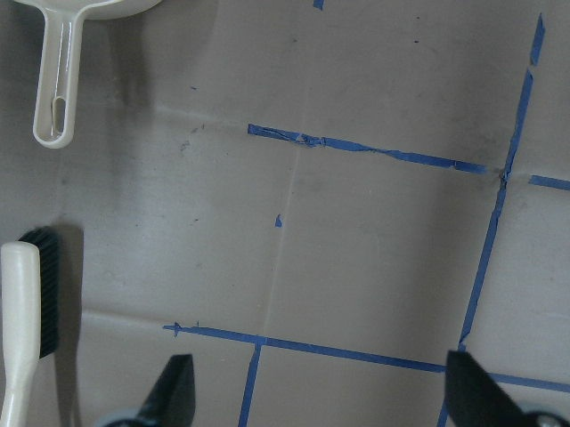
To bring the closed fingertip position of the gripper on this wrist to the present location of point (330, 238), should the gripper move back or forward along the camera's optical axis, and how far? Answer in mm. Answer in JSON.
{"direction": "forward", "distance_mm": 311}

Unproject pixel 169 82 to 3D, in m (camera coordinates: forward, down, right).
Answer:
(0.446, -0.142, -0.126)

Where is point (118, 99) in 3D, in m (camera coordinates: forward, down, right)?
(0.449, -0.124, -0.182)

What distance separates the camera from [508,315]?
484 millimetres

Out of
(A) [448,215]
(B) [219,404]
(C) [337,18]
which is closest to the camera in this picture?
(C) [337,18]

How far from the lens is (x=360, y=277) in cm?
47.8

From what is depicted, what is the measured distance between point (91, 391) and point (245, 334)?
0.202 m

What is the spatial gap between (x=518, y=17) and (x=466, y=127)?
0.124m

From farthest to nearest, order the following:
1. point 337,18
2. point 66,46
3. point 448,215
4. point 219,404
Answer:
point 219,404
point 448,215
point 337,18
point 66,46

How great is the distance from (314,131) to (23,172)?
32.7 cm

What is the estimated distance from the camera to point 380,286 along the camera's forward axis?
47.9 centimetres

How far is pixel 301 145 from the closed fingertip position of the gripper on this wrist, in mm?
324

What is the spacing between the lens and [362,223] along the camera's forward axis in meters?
0.468

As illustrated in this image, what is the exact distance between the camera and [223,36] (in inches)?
17.29

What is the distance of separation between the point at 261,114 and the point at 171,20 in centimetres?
13.6

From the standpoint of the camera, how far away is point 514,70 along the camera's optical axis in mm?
441

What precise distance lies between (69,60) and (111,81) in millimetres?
75

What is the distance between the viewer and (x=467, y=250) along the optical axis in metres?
0.473

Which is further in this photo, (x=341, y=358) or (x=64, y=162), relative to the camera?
(x=341, y=358)

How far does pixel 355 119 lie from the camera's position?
1.478ft

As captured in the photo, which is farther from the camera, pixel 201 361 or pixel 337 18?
pixel 201 361

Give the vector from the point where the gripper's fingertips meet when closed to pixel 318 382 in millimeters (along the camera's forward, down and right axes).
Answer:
(336, 146, 26)

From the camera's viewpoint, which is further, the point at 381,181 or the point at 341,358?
the point at 341,358

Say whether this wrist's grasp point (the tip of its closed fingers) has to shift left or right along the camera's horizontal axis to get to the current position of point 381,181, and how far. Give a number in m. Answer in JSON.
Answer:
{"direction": "right", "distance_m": 0.094}

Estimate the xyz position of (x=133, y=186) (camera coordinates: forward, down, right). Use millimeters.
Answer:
(463, -30, -172)

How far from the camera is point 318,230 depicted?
0.470 meters

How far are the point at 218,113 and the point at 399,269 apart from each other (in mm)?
269
